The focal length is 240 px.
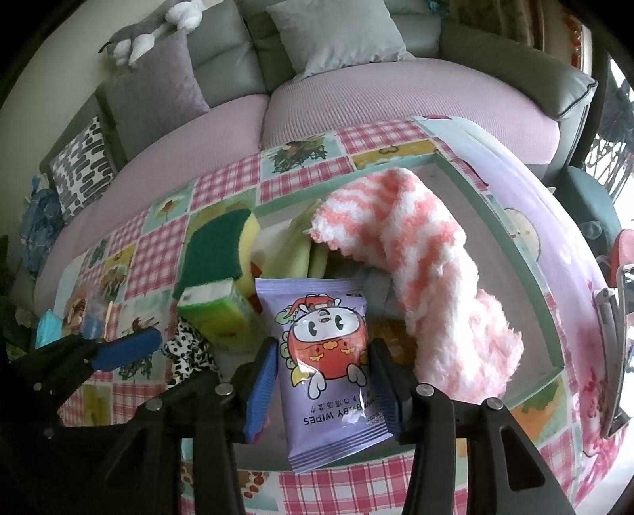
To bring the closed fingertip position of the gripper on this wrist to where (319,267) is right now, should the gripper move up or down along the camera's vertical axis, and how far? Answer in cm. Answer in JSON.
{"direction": "up", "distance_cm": 4.4}

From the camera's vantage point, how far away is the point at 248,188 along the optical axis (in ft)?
0.999

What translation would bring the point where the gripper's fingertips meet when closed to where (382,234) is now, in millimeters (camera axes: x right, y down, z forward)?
(33, -62, 2)

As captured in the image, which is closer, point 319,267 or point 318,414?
point 318,414

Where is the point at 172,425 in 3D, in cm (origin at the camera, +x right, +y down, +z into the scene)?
(-4.9, 4.8, 5.9)

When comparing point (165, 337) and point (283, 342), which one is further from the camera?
point (165, 337)

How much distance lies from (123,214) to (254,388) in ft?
1.973

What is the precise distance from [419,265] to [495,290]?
0.318ft

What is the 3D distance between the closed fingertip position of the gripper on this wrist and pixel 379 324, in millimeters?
45

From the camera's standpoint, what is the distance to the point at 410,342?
0.143 metres

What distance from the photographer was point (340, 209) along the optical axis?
0.444 ft

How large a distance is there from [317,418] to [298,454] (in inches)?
0.81

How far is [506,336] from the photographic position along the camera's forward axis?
0.099 m

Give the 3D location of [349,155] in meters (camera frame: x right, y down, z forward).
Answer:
(0.036, -0.161, 0.284)

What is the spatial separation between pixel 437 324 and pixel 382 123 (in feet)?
1.110

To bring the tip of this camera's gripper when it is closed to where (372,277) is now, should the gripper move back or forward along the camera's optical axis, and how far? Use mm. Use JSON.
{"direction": "forward", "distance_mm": 24}

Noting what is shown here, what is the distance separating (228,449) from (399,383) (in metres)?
0.063

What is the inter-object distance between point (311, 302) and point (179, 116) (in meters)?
0.862

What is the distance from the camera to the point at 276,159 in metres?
0.320

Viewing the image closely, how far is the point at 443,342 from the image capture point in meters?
0.092

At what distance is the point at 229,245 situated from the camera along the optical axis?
19.4cm

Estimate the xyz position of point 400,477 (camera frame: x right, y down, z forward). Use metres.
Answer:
(0.054, 0.135, 0.119)

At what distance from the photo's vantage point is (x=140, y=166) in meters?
0.542

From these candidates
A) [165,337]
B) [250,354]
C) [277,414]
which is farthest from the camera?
[165,337]

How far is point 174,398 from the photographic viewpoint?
0.071 m

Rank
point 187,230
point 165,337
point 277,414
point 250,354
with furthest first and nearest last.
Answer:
1. point 187,230
2. point 165,337
3. point 250,354
4. point 277,414

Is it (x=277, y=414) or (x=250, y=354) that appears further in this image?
(x=250, y=354)
